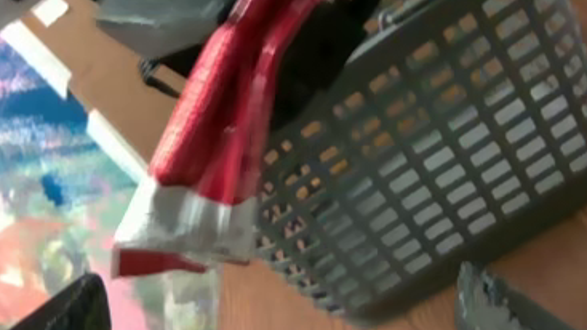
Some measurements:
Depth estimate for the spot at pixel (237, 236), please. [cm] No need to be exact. 11
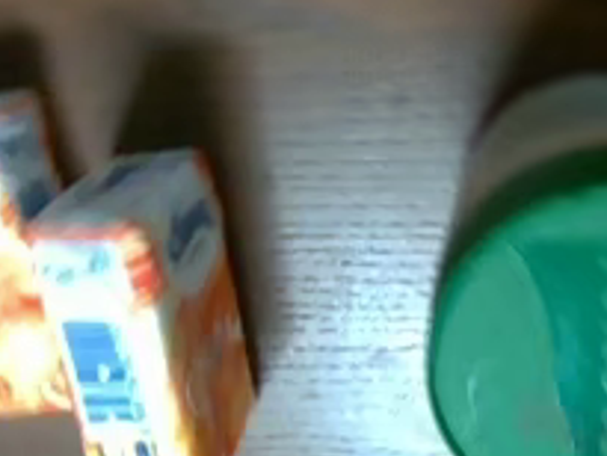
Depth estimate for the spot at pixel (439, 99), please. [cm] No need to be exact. 23
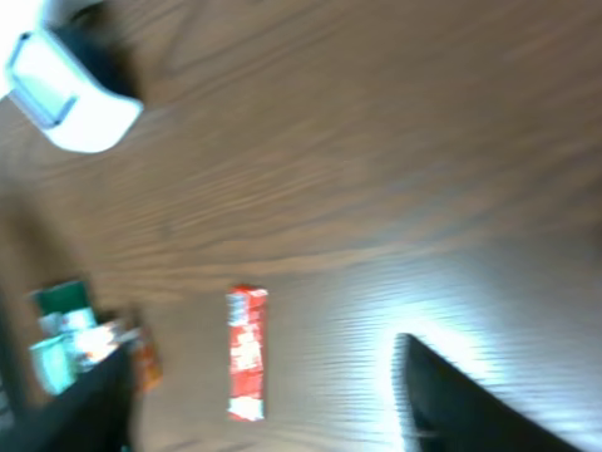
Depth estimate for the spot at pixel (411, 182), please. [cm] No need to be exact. 33
